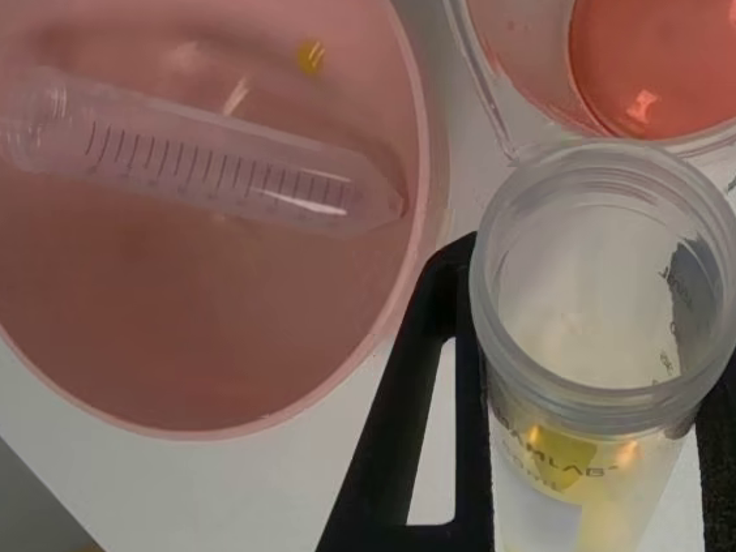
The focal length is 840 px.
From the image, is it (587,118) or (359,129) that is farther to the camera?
(359,129)

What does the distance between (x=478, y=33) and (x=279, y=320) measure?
14.6 cm

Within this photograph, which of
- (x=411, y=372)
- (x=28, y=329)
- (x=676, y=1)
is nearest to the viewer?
(x=411, y=372)

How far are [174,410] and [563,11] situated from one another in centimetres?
16.1

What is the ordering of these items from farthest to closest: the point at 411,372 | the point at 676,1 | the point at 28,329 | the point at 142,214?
the point at 142,214
the point at 28,329
the point at 676,1
the point at 411,372

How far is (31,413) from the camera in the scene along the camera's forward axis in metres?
0.364

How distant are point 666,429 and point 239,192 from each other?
0.186m

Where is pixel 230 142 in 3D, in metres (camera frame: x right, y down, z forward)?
(-0.040, -0.040, 0.264)

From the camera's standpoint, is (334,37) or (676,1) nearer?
(676,1)

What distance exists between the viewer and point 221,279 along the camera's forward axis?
0.982 feet

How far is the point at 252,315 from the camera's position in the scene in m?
0.291

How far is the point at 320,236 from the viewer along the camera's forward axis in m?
0.291

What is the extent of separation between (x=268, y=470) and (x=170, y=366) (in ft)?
0.235

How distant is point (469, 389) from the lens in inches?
3.91

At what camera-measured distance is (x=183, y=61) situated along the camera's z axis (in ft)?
0.950

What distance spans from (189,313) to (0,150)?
0.073 m

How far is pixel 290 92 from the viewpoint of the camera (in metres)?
0.288

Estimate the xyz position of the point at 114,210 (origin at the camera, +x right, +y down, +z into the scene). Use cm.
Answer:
(-8.2, -2.1, 29.6)

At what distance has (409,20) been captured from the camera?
0.279m

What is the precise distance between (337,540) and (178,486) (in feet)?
0.900

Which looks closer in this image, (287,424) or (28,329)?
(28,329)

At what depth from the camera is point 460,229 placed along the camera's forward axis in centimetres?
28.5

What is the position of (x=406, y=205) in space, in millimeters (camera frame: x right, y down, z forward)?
(13, -22, 271)
